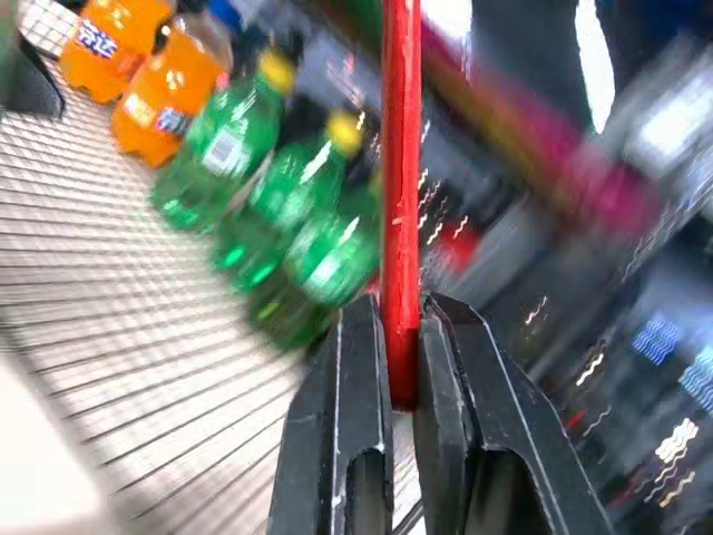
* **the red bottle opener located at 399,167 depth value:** 8 centimeters
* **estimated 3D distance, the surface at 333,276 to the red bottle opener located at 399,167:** 23 centimeters
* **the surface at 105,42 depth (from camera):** 41 centimeters
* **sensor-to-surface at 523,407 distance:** 6 centimeters
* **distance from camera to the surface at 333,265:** 31 centimeters
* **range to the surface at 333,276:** 31 centimeters
